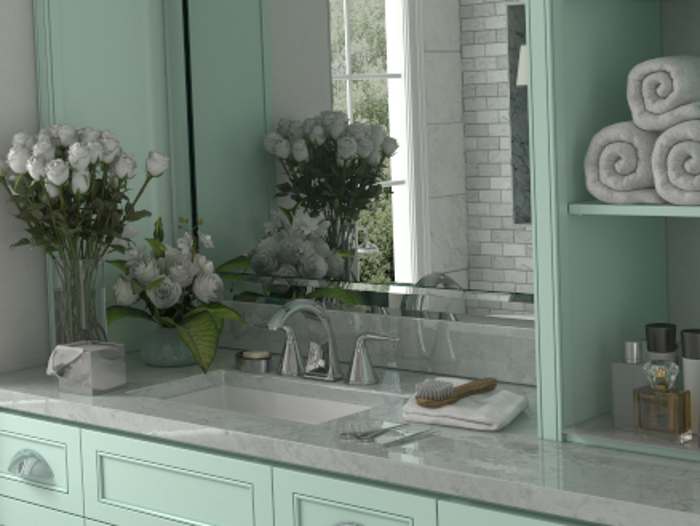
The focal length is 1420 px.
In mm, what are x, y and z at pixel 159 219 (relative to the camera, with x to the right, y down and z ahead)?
(-496, -112, 3654)

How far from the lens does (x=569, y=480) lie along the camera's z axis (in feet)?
8.25

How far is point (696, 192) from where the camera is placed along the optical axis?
2602 millimetres

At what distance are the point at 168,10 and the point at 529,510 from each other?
77.2 inches

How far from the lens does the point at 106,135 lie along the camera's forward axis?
3.48 m

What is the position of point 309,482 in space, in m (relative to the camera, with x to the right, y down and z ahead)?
(-0.08, 0.43, 2.82)

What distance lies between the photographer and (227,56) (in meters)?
3.82

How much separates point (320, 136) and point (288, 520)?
114 cm

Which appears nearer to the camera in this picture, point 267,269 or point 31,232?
point 31,232

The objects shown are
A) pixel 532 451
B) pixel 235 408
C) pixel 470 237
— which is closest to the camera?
pixel 532 451

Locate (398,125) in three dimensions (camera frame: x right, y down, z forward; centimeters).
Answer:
(12, -34, 349)

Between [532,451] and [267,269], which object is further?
[267,269]

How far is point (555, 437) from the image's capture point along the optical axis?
9.17 ft

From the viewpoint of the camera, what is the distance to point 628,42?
293 cm

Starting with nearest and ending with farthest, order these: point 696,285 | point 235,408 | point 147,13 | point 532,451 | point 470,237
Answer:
point 532,451 → point 696,285 → point 470,237 → point 235,408 → point 147,13

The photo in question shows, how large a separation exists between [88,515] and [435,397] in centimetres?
89

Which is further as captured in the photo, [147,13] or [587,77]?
[147,13]

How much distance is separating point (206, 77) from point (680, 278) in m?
1.45

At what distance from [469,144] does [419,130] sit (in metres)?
0.15

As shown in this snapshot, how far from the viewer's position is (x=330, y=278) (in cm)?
368

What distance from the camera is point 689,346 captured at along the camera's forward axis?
2.73 meters

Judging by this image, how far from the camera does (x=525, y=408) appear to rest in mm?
3025

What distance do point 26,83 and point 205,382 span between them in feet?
3.00
